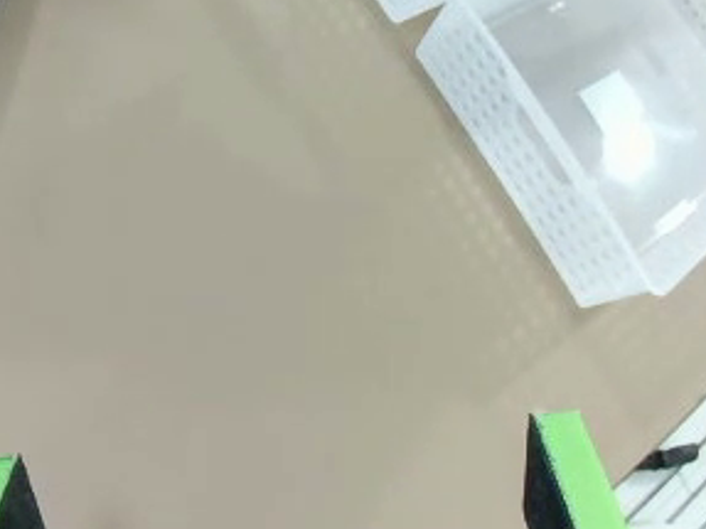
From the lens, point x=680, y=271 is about 49.5 centimeters away.
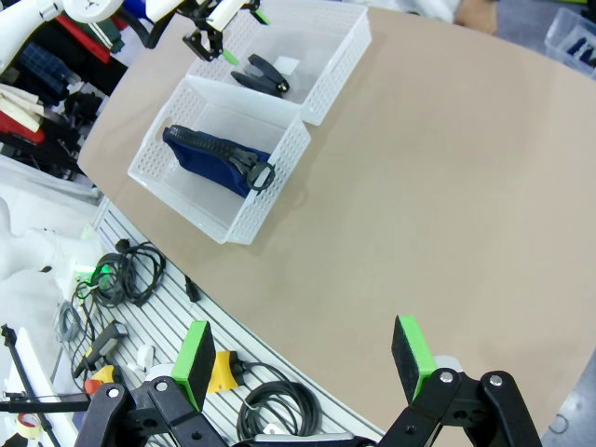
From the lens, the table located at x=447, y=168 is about 41.7 centimeters away.
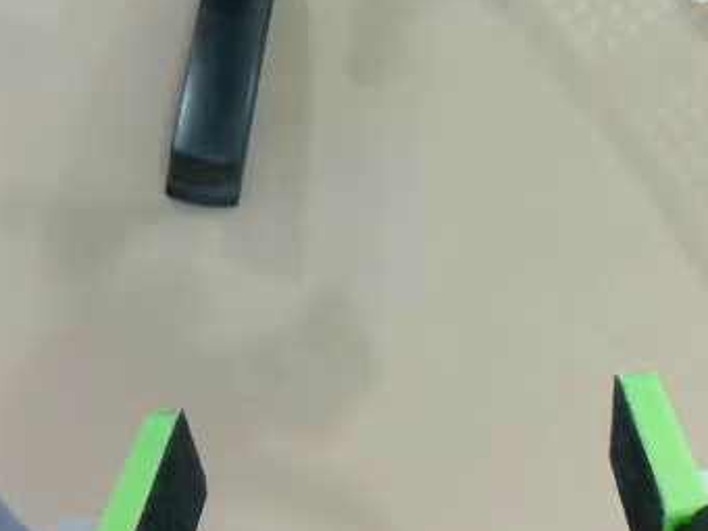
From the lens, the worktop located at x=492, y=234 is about 35.4 centimeters away.
